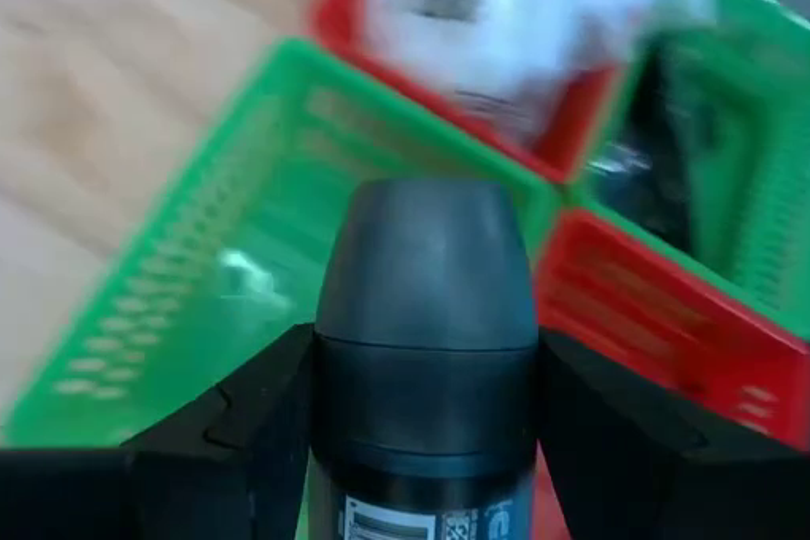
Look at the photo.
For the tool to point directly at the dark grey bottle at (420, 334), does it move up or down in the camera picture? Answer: Up.
